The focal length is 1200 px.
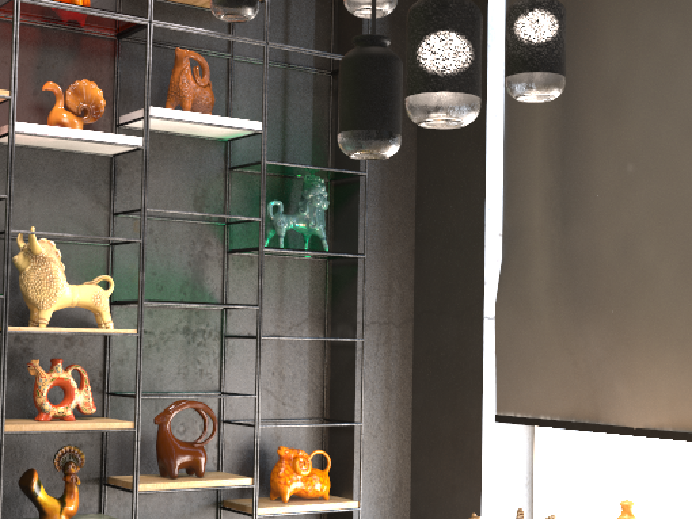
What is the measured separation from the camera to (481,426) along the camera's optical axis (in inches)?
186

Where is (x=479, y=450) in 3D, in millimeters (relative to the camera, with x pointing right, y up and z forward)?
(522, -749, 4713)

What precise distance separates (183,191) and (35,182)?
61cm

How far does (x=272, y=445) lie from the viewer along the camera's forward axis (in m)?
4.86

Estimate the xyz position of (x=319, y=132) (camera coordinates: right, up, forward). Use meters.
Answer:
(-0.11, 0.54, 5.07)

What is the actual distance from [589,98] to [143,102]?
5.47 feet

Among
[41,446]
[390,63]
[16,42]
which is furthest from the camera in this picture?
[41,446]

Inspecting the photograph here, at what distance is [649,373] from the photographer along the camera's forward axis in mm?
4039

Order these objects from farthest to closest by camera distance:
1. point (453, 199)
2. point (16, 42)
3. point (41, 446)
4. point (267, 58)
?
point (453, 199)
point (267, 58)
point (41, 446)
point (16, 42)

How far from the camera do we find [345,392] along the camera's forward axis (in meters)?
4.95

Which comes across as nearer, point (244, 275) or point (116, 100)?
point (116, 100)

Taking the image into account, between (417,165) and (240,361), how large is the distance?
1.13 meters

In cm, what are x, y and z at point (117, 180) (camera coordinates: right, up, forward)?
(-86, 30, 451)

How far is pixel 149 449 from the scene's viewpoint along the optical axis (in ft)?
14.9

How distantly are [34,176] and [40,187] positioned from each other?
1.7 inches

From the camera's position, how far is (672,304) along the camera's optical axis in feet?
13.1

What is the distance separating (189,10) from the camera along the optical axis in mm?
4726

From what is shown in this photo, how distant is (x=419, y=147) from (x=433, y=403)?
108 cm

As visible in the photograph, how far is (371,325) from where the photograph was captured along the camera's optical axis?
4956mm

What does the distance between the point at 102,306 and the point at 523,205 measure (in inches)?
64.1

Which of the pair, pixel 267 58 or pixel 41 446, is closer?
pixel 41 446

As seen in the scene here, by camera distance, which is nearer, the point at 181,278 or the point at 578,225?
the point at 578,225

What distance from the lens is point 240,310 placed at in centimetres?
480
